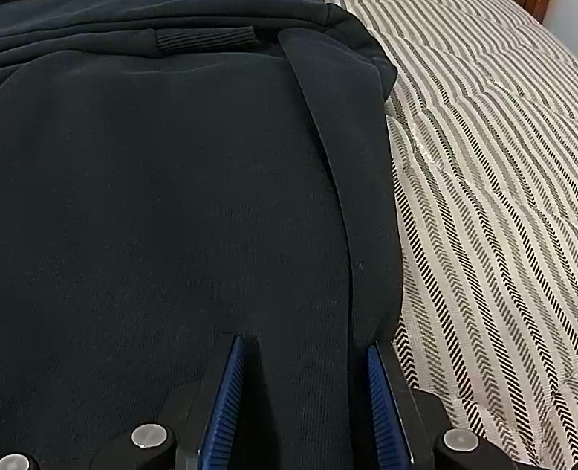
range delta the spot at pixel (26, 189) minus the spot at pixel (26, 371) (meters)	0.04
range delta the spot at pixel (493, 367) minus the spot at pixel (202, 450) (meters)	0.06
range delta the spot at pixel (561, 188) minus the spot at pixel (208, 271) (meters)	0.06
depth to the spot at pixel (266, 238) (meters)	0.13
